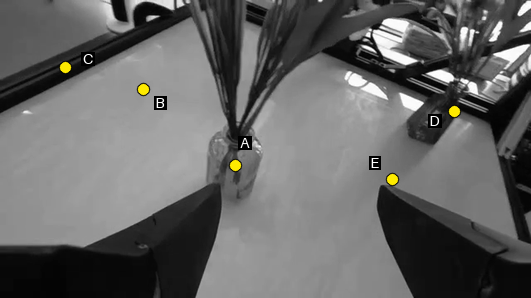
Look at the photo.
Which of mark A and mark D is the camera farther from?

Comparing mark D and mark A, the more distant object is mark D.

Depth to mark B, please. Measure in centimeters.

The range from the camera to mark B is 45.2 centimeters.

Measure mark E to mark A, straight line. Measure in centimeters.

The distance separating mark E and mark A is roughly 27.4 centimeters.

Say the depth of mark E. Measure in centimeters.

Mark E has a depth from the camera of 43.3 centimeters.

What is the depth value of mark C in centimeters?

Measured from the camera, mark C is 42.4 centimeters away.

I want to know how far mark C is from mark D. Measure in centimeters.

The distance separating mark C and mark D is roughly 65.2 centimeters.

